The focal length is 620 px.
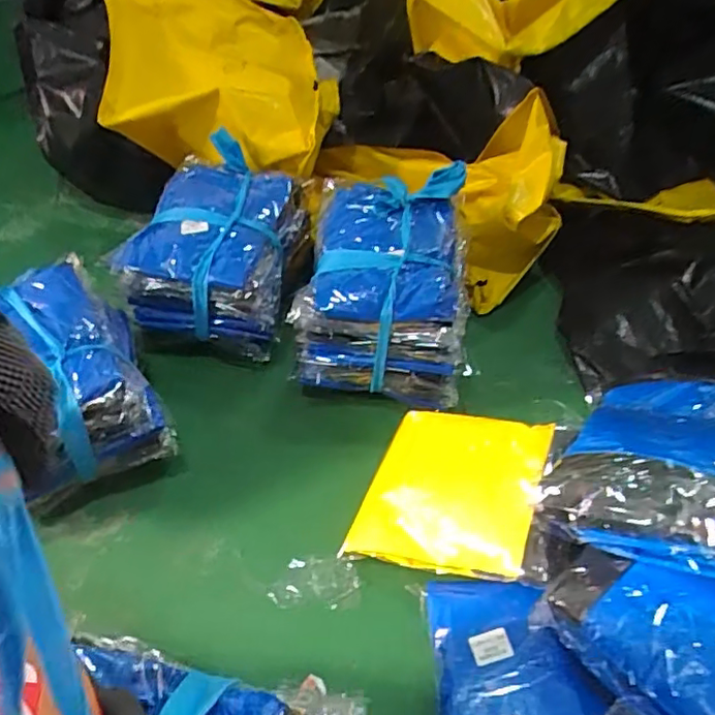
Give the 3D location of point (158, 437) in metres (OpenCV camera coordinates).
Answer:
(-0.256, 0.103, 0.801)

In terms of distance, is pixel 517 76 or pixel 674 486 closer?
pixel 674 486

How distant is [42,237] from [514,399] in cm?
91.2

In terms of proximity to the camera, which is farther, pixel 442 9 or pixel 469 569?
pixel 442 9

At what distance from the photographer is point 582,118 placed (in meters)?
1.098

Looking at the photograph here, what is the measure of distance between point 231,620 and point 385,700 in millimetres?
210

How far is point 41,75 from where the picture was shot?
1061 millimetres

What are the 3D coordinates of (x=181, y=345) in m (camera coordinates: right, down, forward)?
(-0.286, -0.019, 1.011)

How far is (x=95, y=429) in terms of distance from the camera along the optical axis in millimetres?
751

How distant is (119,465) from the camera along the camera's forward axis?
813 mm

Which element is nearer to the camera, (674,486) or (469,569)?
(674,486)

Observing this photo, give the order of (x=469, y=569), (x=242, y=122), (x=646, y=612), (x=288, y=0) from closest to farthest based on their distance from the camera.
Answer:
1. (x=646, y=612)
2. (x=469, y=569)
3. (x=242, y=122)
4. (x=288, y=0)

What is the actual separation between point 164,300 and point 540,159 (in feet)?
2.109

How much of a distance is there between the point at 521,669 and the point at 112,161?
1.004 m

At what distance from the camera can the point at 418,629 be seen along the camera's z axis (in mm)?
736

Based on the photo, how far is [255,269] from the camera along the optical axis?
90.8 centimetres

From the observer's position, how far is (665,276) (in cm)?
114.0

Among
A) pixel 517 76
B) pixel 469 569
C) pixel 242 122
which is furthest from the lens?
pixel 517 76

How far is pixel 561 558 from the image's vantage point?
66.2 centimetres

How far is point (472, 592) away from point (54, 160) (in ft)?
3.416

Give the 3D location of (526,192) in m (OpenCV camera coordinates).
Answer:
(0.281, -0.274, 1.038)

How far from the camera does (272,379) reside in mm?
1008

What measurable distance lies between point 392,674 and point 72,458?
0.459 m
